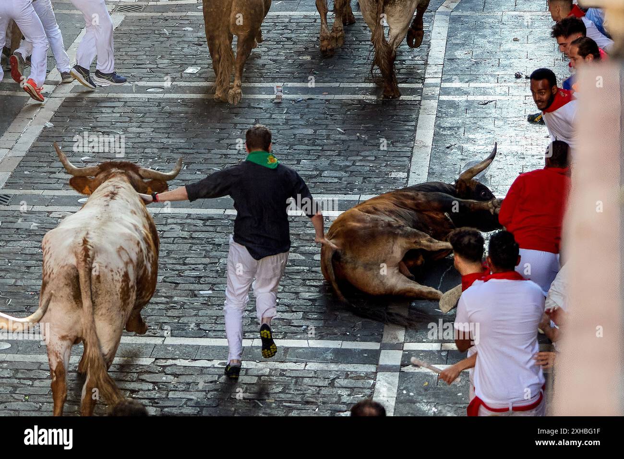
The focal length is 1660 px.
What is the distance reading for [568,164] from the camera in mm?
14164

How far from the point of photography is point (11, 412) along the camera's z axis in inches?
559

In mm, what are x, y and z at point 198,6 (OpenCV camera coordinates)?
(-2220, -4350, 32469)

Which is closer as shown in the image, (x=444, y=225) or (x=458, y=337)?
(x=458, y=337)

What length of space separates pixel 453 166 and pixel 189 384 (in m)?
7.83

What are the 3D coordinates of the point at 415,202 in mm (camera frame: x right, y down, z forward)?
(1136, -291, 18156)

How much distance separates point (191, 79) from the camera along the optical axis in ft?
89.7

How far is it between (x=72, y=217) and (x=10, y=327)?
62.9 inches

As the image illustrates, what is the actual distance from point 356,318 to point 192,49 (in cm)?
1351

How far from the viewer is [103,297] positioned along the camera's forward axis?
42.7 feet

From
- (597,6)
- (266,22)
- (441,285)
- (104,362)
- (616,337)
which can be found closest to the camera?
(616,337)

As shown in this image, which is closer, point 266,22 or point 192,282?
point 192,282

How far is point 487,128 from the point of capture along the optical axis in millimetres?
23531

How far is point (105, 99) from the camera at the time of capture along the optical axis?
26.5 metres

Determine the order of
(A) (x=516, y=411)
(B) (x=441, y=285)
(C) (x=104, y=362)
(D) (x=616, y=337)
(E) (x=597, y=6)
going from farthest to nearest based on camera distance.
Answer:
(B) (x=441, y=285), (C) (x=104, y=362), (A) (x=516, y=411), (E) (x=597, y=6), (D) (x=616, y=337)

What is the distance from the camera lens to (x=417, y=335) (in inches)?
629

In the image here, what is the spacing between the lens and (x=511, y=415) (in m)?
10.4

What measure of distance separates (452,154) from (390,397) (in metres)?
8.54

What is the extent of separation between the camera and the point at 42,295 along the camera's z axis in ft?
43.1

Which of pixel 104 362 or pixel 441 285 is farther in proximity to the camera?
pixel 441 285

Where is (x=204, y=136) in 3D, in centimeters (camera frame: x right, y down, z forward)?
(-157, -136, 2412)

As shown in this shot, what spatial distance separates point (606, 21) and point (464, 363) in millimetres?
6794

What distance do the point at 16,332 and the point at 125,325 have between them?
124 cm
